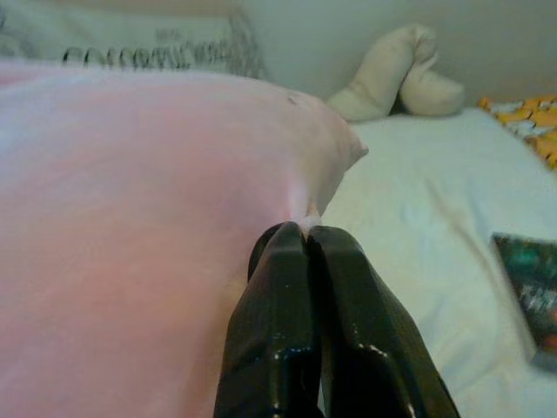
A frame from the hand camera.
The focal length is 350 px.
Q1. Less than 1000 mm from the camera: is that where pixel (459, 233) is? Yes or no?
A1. Yes.

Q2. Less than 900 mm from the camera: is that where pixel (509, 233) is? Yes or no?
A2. Yes.

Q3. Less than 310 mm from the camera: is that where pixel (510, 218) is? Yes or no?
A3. No.

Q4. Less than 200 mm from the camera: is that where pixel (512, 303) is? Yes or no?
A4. No.

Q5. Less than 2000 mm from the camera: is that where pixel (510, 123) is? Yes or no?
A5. Yes.

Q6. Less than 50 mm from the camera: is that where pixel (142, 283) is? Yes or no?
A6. No.

